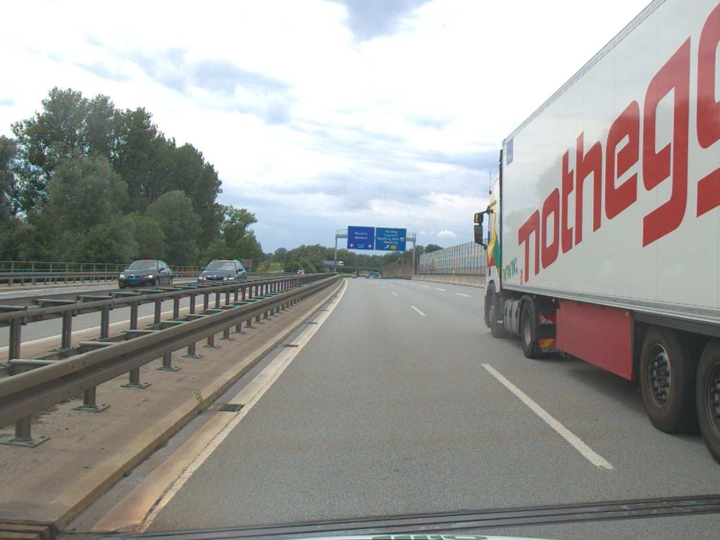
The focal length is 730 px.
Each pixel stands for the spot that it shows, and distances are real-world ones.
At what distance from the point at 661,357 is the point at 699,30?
9.50 feet

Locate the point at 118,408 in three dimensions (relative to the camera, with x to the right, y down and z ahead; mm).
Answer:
(-2387, 1311, 7318)

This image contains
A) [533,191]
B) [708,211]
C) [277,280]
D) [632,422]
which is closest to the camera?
[708,211]

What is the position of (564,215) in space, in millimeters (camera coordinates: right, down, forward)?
(2860, -728, 10061)

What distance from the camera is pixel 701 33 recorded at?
19.2 ft

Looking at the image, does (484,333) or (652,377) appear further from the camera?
(484,333)

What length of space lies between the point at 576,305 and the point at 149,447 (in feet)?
19.8

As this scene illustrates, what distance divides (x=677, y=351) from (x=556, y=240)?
413cm

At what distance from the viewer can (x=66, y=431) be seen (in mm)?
6351

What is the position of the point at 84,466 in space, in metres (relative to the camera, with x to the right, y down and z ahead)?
(-2.00, 1.36, 5.39)

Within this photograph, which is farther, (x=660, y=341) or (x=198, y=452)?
(x=660, y=341)

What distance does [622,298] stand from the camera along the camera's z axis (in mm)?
7773

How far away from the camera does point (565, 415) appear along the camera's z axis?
7.76 m

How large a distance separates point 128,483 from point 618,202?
221 inches

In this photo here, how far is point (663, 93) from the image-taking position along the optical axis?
669 centimetres

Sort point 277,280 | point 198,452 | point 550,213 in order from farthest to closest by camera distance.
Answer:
point 277,280 > point 550,213 > point 198,452

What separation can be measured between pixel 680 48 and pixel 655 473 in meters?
3.49

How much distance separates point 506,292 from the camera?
14.8m

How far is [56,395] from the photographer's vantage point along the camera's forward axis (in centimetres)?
542

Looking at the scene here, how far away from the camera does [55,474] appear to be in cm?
513

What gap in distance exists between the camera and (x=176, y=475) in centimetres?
558

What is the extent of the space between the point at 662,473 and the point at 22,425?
15.2 ft

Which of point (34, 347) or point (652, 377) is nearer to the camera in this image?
point (652, 377)
